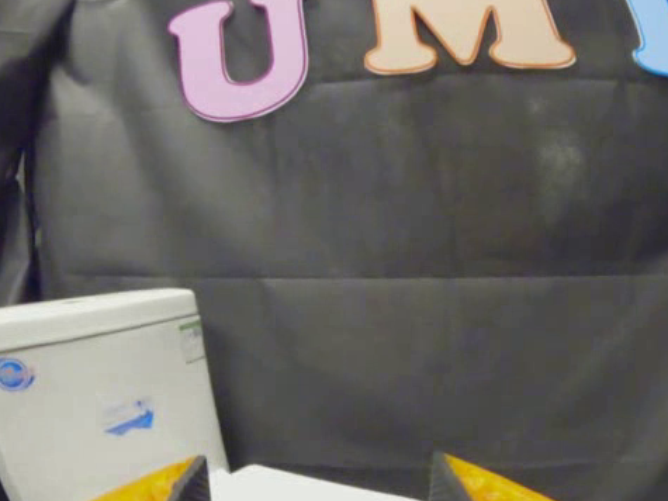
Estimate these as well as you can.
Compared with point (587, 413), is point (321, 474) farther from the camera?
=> yes
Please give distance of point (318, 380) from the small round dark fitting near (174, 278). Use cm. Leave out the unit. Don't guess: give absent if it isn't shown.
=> absent
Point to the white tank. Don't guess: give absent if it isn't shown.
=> (90, 398)
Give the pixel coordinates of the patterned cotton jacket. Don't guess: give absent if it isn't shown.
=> absent
